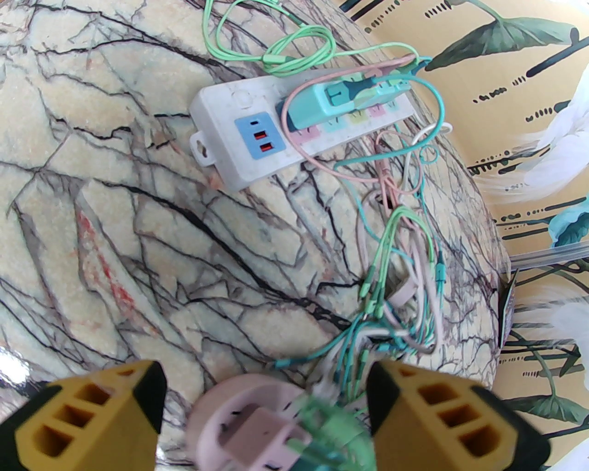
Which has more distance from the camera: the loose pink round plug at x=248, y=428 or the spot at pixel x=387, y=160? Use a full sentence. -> Measured from the camera, the farther of the spot at pixel x=387, y=160 and the loose pink round plug at x=248, y=428 is the spot at pixel x=387, y=160.
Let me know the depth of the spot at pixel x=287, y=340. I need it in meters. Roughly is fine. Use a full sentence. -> The estimated depth of the spot at pixel x=287, y=340 from the camera is 0.23 meters.
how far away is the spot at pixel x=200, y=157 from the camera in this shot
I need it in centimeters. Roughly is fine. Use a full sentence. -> Measured from the camera, the spot at pixel x=200, y=157 is 22 centimeters away.
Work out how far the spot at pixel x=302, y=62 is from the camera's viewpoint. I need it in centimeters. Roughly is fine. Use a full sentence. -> The spot at pixel x=302, y=62 lies at roughly 21 centimeters from the camera.
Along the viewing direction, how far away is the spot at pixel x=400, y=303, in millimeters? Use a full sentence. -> Seen from the camera, the spot at pixel x=400, y=303 lies at a depth of 310 millimeters.
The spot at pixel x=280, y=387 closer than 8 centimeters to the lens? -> no
